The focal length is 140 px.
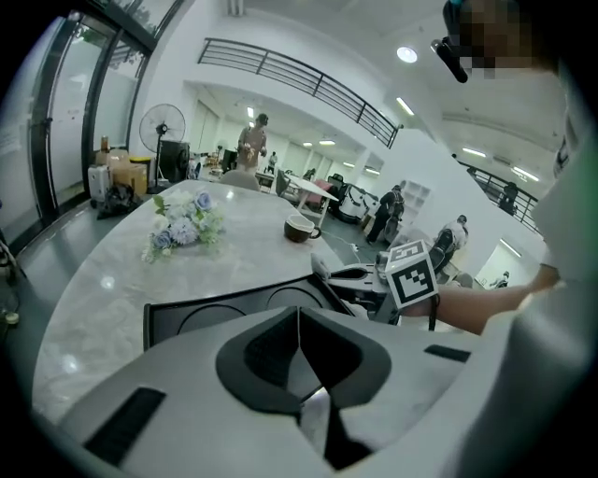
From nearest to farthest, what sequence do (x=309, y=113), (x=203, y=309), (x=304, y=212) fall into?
1. (x=203, y=309)
2. (x=304, y=212)
3. (x=309, y=113)

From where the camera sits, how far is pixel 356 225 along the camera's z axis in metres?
4.098

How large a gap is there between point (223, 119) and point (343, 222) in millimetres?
5647

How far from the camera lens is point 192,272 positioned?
0.232 metres

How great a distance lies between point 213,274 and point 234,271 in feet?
0.146

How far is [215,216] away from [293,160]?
5466 mm

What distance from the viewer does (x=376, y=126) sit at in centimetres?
324.2

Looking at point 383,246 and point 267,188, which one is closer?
point 383,246

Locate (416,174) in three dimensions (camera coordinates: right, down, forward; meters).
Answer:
(3.124, -1.705, 2.851)

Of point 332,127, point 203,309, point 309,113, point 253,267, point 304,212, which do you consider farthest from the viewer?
point 332,127

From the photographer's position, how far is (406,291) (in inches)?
6.23

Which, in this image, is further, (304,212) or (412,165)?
(412,165)

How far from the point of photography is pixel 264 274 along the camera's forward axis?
1.003 ft

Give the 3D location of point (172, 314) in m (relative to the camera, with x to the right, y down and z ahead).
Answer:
(-0.130, 0.079, 0.109)

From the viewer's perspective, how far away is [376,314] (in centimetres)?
20.4

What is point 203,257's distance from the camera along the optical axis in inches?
10.81

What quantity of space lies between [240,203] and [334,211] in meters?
3.598

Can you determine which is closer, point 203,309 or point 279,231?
point 203,309

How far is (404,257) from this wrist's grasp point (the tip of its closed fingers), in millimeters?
162

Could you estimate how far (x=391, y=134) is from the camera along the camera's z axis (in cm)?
340.4

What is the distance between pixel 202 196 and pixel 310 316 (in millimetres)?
318

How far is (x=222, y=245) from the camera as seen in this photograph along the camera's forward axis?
33.1 cm

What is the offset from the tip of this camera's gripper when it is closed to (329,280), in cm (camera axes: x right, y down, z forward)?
(5.1, 2.2, 13.7)

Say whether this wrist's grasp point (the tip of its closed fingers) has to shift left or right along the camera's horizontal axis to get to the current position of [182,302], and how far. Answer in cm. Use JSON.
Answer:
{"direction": "left", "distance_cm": 13.1}

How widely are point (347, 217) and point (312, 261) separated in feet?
12.577

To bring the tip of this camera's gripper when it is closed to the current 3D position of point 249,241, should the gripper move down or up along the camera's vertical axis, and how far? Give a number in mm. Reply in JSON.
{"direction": "up", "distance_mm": 47}

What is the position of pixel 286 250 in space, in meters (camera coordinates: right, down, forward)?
(-0.030, 0.034, 0.413)
